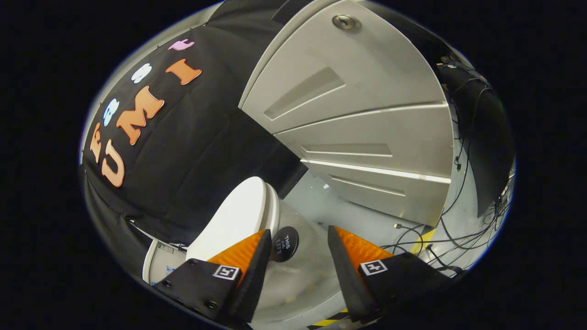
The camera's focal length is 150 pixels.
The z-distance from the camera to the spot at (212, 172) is 95 centimetres.
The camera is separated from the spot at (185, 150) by 79 centimetres.
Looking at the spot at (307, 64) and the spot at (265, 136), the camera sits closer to the spot at (307, 64).
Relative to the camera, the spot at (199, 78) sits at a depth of 62 centimetres.
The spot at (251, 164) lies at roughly 107 centimetres from the camera.
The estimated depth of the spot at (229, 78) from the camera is 72 centimetres.
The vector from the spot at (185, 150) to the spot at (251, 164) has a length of 51 centimetres.
